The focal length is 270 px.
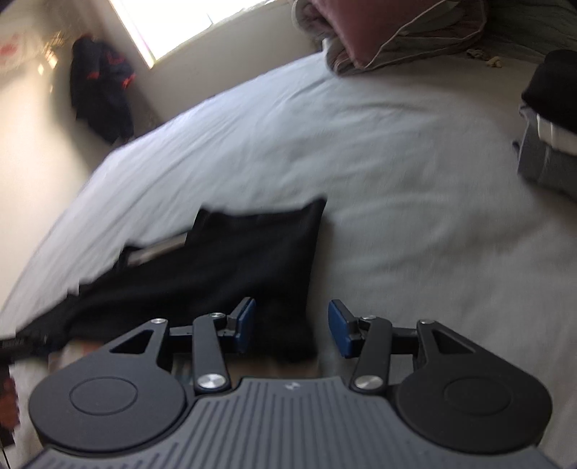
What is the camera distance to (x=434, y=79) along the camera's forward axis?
0.35m

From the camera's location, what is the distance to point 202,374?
0.06 m

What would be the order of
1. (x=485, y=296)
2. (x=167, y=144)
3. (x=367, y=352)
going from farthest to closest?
(x=167, y=144)
(x=485, y=296)
(x=367, y=352)

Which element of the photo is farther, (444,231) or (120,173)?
(120,173)

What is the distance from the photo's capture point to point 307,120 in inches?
16.01

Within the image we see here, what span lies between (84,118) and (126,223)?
218.5 cm

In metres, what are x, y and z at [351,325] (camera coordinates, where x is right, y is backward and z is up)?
(0.023, -0.098, -0.033)

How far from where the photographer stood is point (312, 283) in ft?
0.63

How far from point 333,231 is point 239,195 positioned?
15.1 centimetres

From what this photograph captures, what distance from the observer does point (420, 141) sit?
0.809ft

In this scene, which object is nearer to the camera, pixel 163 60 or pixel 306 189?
pixel 306 189

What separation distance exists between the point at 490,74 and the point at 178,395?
0.55 metres

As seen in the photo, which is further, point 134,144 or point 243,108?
point 134,144

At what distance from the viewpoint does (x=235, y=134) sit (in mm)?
523

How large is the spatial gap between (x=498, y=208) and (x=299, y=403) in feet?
0.65

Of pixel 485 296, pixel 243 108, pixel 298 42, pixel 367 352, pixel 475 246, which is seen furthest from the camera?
pixel 298 42

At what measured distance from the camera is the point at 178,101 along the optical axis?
6.887 ft

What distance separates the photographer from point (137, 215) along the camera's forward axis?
17.63 inches

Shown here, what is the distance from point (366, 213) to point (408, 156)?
8.6cm

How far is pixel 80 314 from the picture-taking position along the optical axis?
0.878 feet

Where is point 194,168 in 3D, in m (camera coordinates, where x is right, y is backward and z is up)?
(-0.184, -0.477, 0.136)

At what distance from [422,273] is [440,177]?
3.88 inches

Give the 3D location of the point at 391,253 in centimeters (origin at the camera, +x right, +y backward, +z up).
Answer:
(7.0, -17.9, -1.0)
